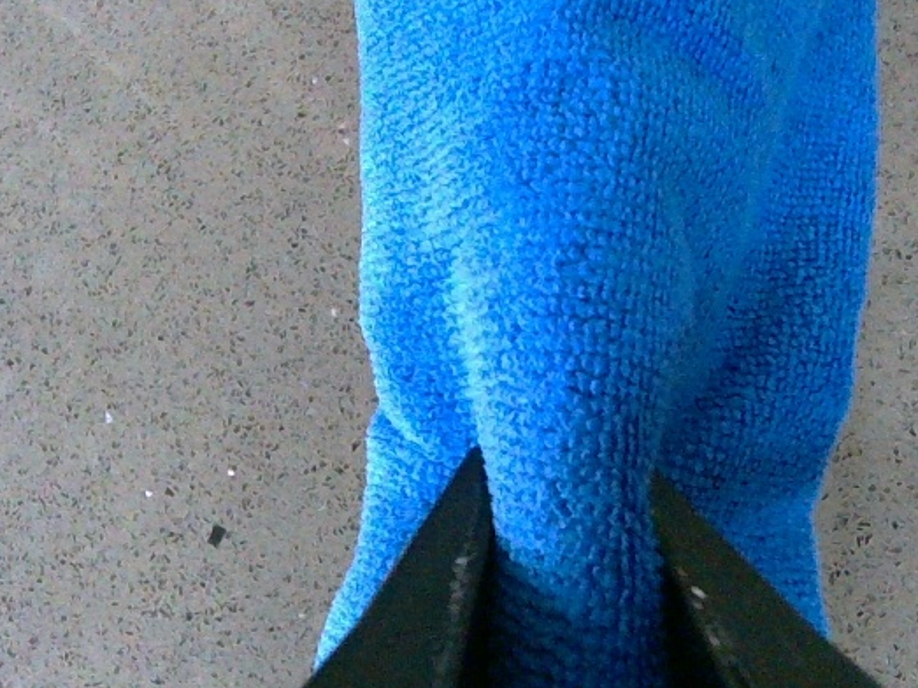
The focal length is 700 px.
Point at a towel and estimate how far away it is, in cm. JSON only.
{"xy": [622, 211], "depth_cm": 8.1}
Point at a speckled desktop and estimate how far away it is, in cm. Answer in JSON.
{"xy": [113, 281], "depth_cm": 28.5}
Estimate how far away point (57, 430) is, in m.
0.272
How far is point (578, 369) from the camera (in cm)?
7.5
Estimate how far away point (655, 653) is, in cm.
7.5
